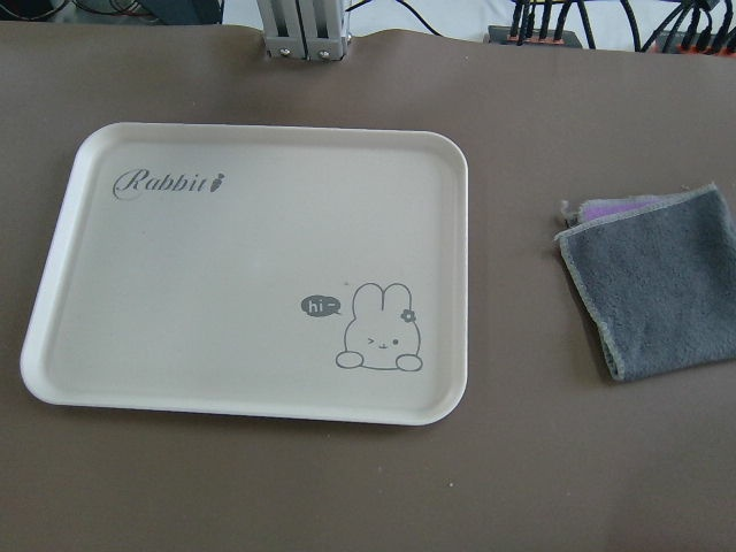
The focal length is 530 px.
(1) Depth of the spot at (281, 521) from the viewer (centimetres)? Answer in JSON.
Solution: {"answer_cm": 33.8}
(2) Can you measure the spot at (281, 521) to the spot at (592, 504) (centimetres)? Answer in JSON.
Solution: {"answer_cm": 19.8}
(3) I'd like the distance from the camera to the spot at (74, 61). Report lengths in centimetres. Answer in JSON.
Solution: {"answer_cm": 46.3}
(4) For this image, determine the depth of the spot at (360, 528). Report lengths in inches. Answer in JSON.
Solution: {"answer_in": 13.2}
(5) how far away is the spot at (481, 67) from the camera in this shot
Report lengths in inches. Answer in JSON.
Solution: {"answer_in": 17.6}
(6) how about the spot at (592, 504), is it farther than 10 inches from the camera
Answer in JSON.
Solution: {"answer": true}
